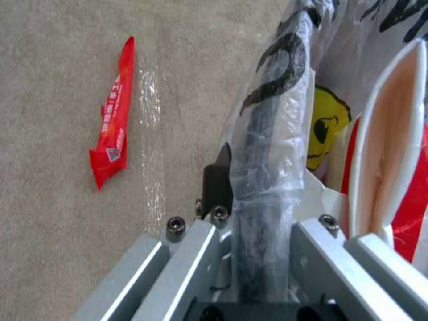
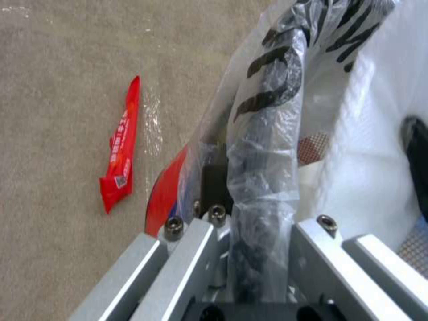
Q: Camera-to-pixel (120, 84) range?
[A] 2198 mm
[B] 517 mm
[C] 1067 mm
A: [B]
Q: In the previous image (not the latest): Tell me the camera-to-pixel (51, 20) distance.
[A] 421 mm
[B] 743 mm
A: [A]
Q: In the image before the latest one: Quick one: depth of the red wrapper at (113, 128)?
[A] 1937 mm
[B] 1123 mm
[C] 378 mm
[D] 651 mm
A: [C]
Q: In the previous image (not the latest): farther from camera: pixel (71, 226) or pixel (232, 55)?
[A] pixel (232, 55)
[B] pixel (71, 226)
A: [A]
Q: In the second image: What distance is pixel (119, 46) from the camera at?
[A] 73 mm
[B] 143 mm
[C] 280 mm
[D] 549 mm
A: [D]
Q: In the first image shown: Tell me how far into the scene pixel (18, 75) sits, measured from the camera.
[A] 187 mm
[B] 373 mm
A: [B]
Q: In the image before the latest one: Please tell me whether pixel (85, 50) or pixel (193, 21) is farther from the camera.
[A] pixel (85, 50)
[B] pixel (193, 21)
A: [B]
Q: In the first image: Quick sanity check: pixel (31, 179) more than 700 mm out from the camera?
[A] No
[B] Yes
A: [A]
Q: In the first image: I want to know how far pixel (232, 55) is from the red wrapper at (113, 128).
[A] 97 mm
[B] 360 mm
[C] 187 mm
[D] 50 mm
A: [B]
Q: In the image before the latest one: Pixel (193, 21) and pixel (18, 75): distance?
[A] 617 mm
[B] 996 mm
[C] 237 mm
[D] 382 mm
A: [D]
